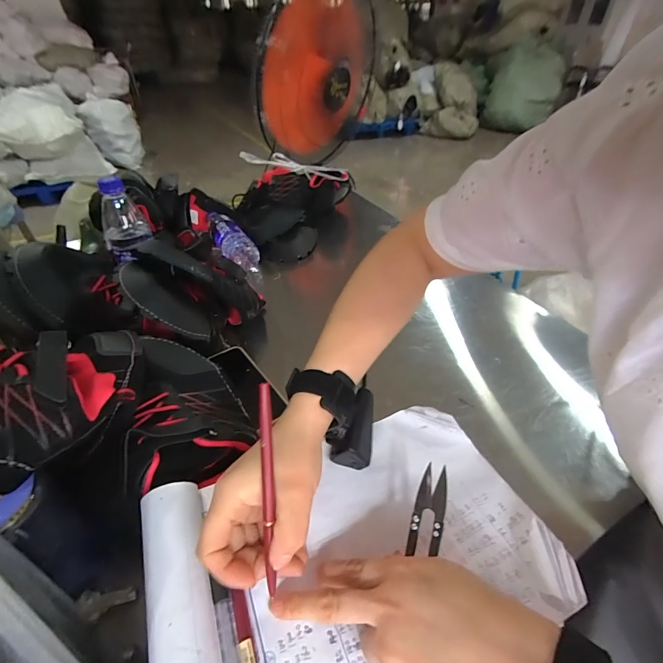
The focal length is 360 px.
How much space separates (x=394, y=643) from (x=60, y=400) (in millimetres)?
251

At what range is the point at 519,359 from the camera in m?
0.560

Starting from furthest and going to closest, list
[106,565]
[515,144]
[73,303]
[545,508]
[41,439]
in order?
[73,303], [545,508], [106,565], [515,144], [41,439]

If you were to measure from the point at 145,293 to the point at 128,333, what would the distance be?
2.36 inches

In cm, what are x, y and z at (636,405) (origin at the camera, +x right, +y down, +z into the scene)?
(20.0, 4.9, 23.4)

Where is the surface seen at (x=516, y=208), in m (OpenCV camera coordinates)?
(0.136, -0.091, 0.263)

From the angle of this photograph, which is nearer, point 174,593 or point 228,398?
point 174,593

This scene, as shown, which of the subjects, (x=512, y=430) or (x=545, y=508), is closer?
(x=545, y=508)

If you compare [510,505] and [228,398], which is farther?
[228,398]

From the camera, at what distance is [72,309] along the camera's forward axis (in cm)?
45.9

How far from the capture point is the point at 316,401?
0.909 feet

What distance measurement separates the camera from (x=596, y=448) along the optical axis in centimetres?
43.9

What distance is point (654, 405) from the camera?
223 millimetres

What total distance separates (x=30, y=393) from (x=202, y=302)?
0.293m

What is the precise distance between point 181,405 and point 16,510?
141 mm

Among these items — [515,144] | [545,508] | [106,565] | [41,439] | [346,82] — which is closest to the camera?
[41,439]

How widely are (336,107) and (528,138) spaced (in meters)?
0.994

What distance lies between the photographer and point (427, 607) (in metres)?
0.195

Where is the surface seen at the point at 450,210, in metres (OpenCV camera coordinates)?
(0.102, -0.103, 0.306)

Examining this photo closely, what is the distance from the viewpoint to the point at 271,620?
24.0cm

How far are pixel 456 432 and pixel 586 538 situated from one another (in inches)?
7.75

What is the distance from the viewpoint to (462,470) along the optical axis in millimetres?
321

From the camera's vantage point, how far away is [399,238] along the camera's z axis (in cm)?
34.4
